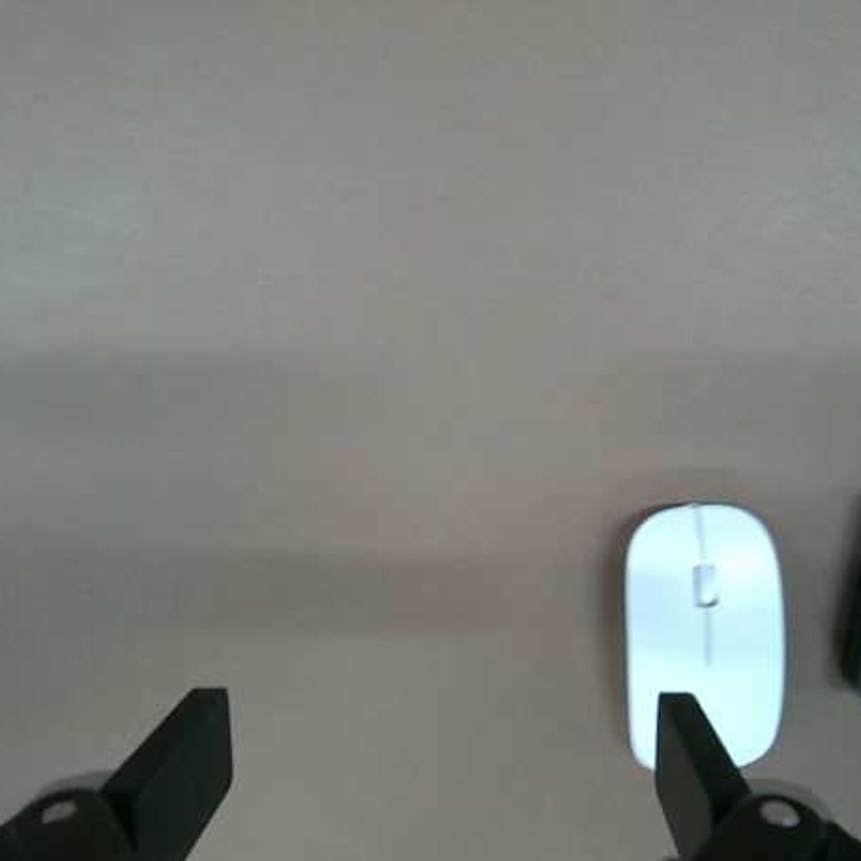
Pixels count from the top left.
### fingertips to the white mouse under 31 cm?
Yes.

